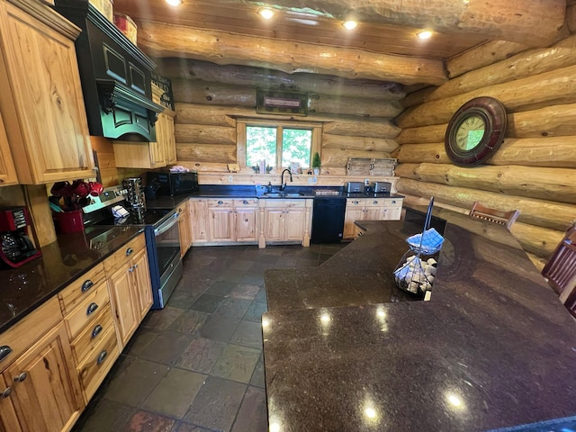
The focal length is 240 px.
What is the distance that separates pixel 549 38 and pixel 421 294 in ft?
9.88

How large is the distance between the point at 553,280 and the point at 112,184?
396 cm

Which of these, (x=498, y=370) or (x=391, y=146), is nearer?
(x=498, y=370)

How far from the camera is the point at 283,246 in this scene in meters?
4.07

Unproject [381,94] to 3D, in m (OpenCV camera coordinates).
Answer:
(1.63, -2.11, 4.14)

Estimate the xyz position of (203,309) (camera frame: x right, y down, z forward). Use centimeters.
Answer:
(-86, 95, 242)

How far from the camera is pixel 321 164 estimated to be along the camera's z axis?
14.5ft

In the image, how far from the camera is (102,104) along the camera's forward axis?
173cm

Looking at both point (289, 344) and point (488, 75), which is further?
point (488, 75)

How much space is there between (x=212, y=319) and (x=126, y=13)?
3.32 metres

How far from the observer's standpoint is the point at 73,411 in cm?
130

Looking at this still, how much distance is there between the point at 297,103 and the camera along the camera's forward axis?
402 cm

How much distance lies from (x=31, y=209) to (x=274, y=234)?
2845 mm

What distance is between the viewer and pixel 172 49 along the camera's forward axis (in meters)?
2.80

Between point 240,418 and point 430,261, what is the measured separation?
1485mm

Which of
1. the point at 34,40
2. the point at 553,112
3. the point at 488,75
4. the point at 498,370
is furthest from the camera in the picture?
the point at 488,75

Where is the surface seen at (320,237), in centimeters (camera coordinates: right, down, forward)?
(57, 37, 413)

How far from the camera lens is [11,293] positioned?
1.09m

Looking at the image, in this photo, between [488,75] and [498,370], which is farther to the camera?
[488,75]

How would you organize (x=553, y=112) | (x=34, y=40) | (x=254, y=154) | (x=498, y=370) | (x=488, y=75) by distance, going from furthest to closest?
1. (x=254, y=154)
2. (x=488, y=75)
3. (x=553, y=112)
4. (x=34, y=40)
5. (x=498, y=370)

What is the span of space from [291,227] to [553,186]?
3091mm

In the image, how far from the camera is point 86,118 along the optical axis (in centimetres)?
170

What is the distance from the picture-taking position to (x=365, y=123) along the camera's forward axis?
4.36m
